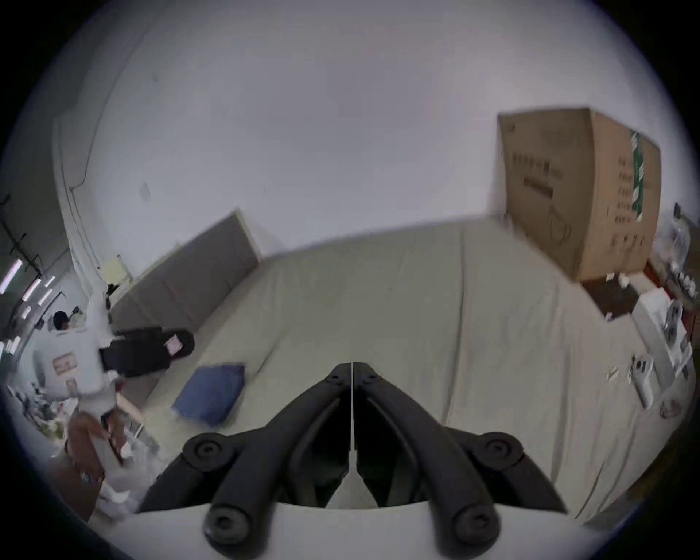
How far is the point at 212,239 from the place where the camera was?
0.938 m

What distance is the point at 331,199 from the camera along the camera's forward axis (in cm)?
103.4

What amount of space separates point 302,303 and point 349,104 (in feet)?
3.028

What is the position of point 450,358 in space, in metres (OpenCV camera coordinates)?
(0.222, 0.175, 0.403)

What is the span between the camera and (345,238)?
1.149m

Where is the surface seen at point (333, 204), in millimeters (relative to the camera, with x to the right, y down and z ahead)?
(-85, -402, 1046)

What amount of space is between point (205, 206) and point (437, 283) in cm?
158.9

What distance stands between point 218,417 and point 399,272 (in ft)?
2.498

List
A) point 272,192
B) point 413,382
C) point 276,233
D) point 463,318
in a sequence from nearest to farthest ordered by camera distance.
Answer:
1. point 413,382
2. point 463,318
3. point 272,192
4. point 276,233

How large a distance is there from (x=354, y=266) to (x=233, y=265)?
703 millimetres

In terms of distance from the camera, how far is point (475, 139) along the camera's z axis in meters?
0.682

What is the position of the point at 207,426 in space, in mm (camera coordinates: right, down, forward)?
(-386, 394, 377)

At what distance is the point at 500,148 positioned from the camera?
2.166ft

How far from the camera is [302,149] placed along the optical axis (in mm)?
906

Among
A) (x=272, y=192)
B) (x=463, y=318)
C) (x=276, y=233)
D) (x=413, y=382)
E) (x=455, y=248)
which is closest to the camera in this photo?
(x=413, y=382)

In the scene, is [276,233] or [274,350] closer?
[274,350]

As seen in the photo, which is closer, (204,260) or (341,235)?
(204,260)

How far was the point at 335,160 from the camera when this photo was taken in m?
0.910

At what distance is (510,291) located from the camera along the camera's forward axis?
1.629 feet

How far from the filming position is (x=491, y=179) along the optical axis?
76.3cm

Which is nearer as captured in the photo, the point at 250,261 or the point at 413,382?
the point at 413,382

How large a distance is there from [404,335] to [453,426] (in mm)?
262

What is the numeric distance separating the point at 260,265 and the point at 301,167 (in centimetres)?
67.1
